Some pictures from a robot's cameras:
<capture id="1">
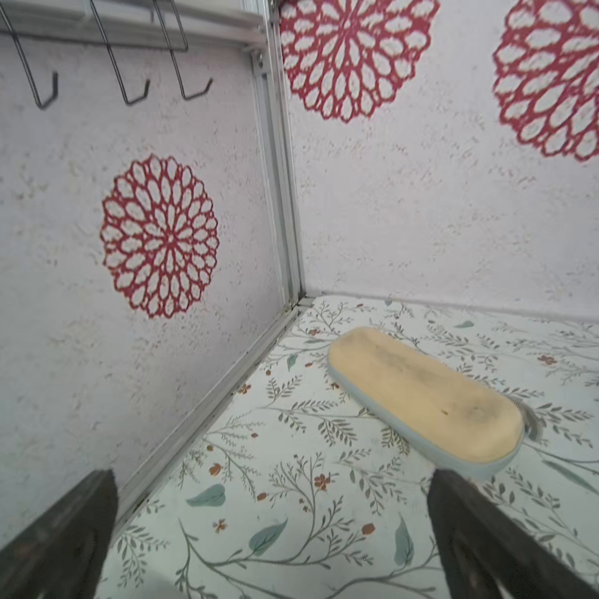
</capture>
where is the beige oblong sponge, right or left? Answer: right
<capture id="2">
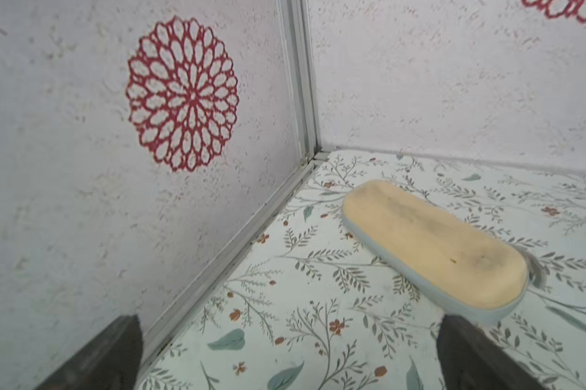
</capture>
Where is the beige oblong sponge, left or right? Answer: right
